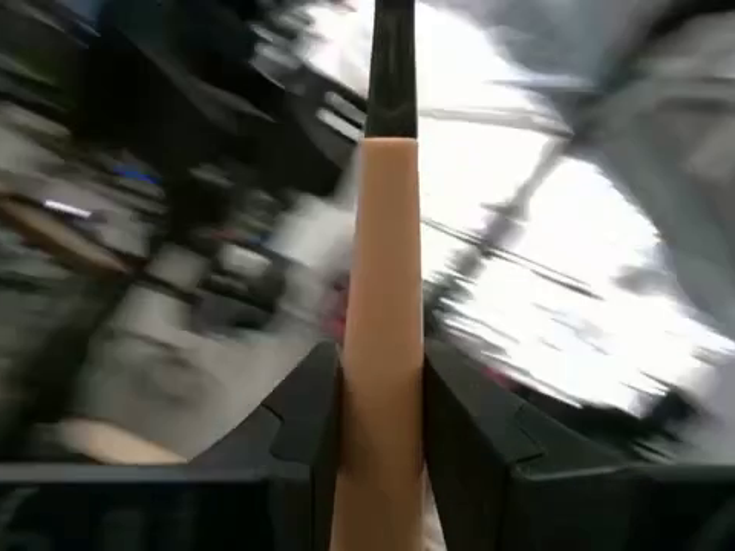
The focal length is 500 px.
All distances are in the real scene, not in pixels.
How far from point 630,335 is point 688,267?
68.4 centimetres

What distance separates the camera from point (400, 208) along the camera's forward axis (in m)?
0.10

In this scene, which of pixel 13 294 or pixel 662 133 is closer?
pixel 13 294

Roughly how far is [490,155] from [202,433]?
9.581 feet

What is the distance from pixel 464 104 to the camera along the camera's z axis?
3912mm

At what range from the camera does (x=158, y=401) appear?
281.6 cm

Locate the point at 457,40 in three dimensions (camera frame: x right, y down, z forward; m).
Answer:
(0.624, -1.654, 3.527)

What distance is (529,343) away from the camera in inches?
161.80

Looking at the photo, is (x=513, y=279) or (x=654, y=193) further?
(x=513, y=279)

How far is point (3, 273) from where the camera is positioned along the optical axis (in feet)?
7.16

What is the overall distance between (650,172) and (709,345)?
4.750ft

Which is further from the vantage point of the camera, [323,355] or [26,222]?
[26,222]

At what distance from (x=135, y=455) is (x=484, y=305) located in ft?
12.46

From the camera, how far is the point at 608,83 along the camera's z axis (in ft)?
2.48

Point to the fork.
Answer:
(378, 291)

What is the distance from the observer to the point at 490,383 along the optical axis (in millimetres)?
84

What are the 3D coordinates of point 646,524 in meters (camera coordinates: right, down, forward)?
(0.023, 0.021, 0.043)

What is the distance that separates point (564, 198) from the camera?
13.089 ft
